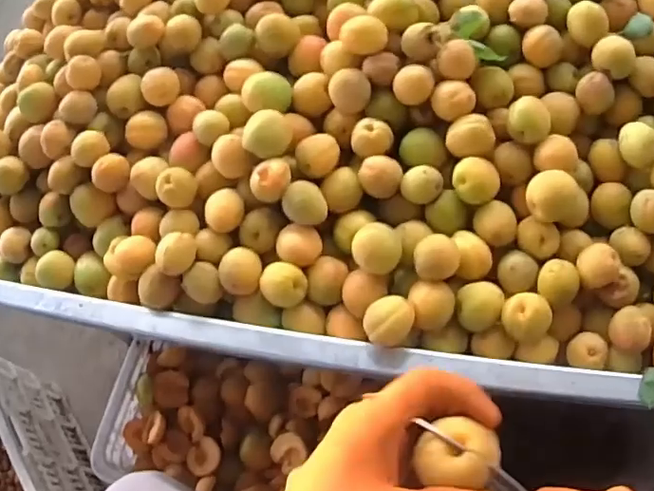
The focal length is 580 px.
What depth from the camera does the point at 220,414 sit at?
2.341 feet

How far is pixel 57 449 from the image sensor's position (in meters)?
0.828

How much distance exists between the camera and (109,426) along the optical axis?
0.680 meters

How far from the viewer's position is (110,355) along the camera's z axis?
1.019m

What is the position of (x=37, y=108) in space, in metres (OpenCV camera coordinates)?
(-0.332, -0.160, 0.596)

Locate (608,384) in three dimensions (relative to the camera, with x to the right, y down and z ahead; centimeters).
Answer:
(24.2, 11.7, 44.8)

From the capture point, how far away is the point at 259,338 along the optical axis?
20.09 inches

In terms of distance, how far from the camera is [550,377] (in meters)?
0.456

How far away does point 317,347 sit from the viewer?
499mm

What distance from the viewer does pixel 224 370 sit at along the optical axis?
75.3 centimetres

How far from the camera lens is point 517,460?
0.849 metres

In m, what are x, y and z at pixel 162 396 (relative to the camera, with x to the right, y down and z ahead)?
(-0.213, 0.193, 0.713)
